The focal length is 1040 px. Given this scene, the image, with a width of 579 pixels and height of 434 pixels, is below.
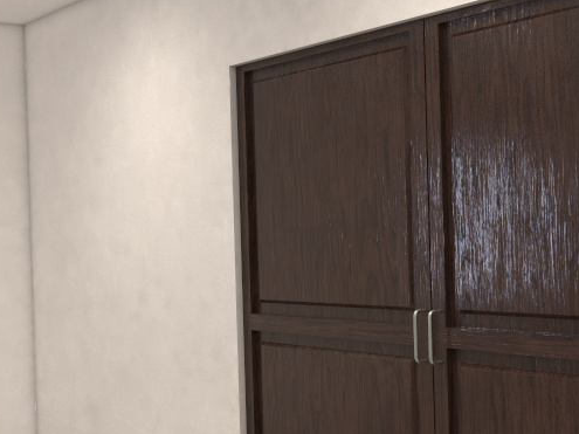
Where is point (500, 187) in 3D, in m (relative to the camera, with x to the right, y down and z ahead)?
(0.71, -0.10, 3.60)

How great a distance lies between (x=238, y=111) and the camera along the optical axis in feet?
15.6

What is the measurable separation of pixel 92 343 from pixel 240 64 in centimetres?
197

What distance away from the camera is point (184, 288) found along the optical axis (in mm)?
5040

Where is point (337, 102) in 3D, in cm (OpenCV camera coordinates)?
(19, -46, 423)

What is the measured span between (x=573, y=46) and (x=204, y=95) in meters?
1.99

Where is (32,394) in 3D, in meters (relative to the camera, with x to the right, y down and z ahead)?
(-1.61, 1.11, 6.36)

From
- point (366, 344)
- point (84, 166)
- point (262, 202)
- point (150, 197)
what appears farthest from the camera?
point (84, 166)

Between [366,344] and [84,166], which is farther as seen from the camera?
[84,166]

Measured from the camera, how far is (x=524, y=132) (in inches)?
139

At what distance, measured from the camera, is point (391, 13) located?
3.92 m

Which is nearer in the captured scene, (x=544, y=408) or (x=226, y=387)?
(x=544, y=408)

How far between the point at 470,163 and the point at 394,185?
37 centimetres

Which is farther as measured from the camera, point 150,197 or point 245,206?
point 150,197

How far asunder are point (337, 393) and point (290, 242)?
2.23 ft

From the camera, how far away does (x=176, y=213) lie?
509 centimetres

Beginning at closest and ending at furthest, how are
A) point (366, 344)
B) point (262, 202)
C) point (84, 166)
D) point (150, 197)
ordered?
point (366, 344), point (262, 202), point (150, 197), point (84, 166)

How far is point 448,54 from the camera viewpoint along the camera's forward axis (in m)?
3.80

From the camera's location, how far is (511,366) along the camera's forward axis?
141 inches

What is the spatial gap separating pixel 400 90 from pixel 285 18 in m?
0.72

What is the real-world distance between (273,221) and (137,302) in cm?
118

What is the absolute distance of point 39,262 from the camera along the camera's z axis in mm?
6307

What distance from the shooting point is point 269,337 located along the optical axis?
15.2 ft
